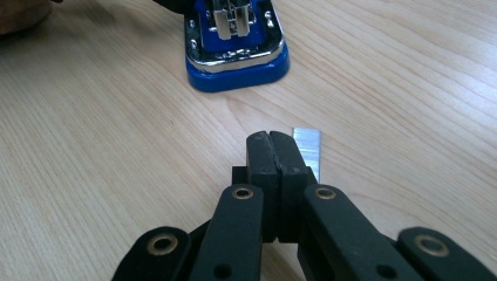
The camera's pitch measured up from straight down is 29 deg.
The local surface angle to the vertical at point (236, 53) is 84 deg.
